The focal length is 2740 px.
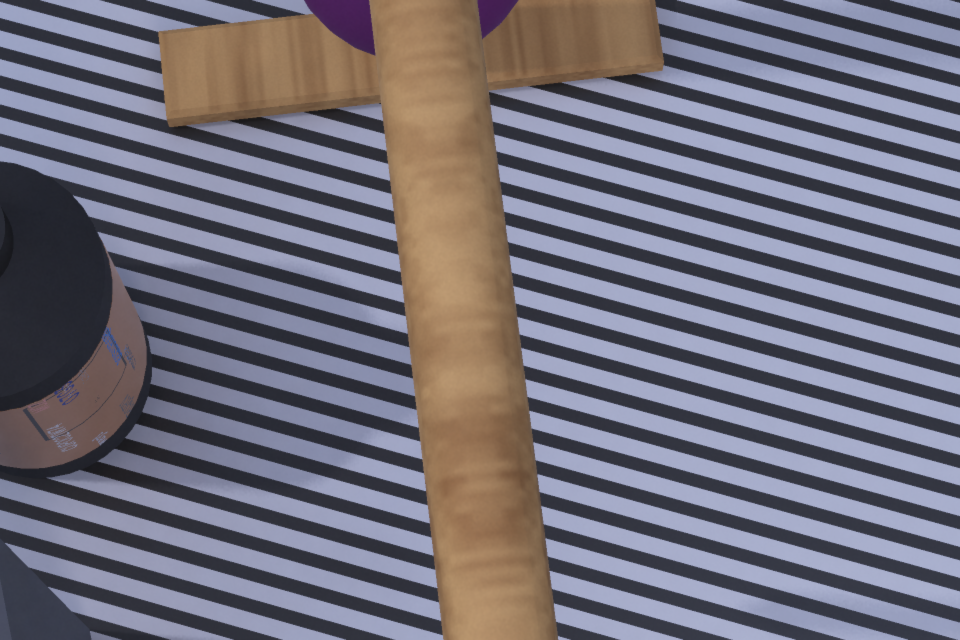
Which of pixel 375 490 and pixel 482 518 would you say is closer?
pixel 482 518

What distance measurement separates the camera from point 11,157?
88.0 centimetres

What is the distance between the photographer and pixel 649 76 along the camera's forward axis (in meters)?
0.886

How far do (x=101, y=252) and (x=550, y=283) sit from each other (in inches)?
6.59

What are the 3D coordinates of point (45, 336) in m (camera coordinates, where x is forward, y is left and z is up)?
(0.744, 0.118, -0.004)

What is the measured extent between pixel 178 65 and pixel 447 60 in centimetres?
35.6

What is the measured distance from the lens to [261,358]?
86.3 cm

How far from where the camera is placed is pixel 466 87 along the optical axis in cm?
53.2

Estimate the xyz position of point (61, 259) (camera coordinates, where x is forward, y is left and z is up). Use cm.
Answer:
(74.5, 11.4, 1.6)

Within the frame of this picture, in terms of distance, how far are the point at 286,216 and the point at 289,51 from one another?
0.053 meters

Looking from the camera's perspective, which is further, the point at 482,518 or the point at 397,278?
the point at 397,278

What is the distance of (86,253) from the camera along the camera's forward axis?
2.475 feet

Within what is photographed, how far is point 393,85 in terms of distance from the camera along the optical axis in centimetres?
53.4

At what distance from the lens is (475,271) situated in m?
0.521

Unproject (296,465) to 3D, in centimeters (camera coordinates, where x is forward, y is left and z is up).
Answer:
(85.4, 5.7, -4.5)

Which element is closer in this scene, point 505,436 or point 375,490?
point 505,436

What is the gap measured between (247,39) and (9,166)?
0.135m

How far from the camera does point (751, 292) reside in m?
0.867

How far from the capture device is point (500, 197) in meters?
0.534

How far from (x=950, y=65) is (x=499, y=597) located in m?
0.431
